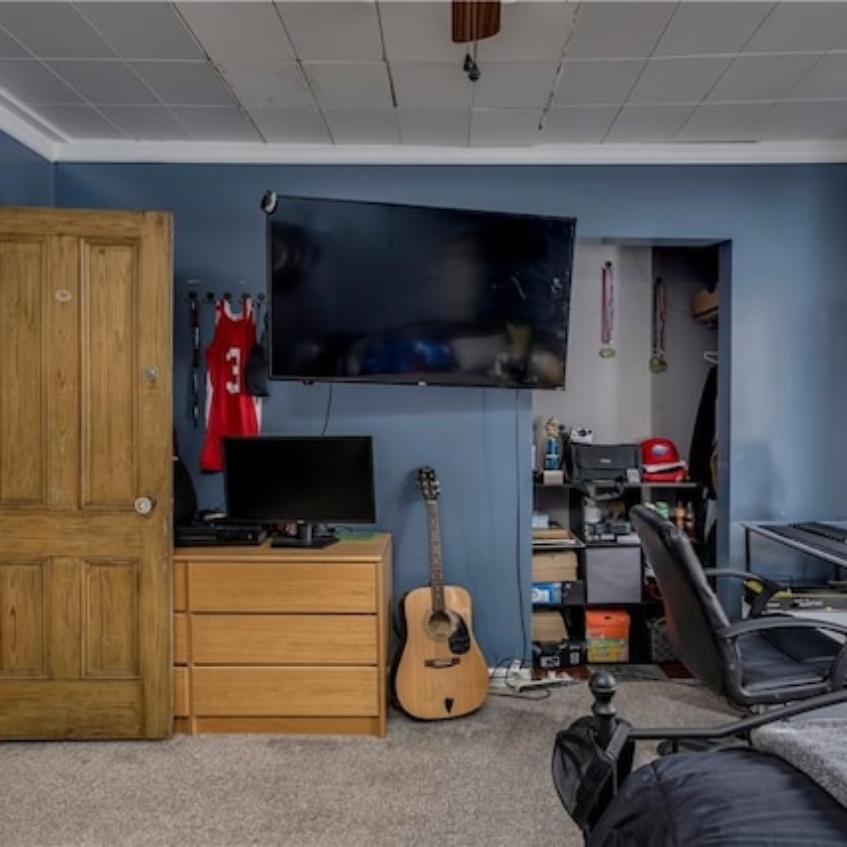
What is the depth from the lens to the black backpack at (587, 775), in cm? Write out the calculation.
Edges: (586, 715), (586, 836)
Actual span parallel to the image plane ≈ 23.9 cm
Span in pixels = 836 - 715 = 121 px
Focal length ≈ 650 px
Distance = focal length × actual span / span in pixels = 650 × 23.9 / 121 = 128.4 cm
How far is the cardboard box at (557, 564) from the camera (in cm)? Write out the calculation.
Edges: (531, 566), (577, 566)
Actual span parallel to the image plane ≈ 24.2 cm
Span in pixels = 577 - 531 = 46 px
Distance = focal length × actual span / span in pixels = 650 × 24.2 / 46 = 342.0 cm
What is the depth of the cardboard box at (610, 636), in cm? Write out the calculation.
Edges: (607, 609), (607, 663)
Actual span parallel to the image plane ≈ 29.2 cm
Span in pixels = 663 - 609 = 54 px
Distance = focal length × actual span / span in pixels = 650 × 29.2 / 54 = 351.5 cm
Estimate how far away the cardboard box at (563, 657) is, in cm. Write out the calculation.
Edges: (532, 656), (587, 653)
Actual span parallel to the image plane ≈ 28.4 cm
Span in pixels = √((587 - 532)² + (656 - 653)²) = 55 px
Distance = focal length × actual span / span in pixels = 650 × 28.4 / 55 = 335.6 cm
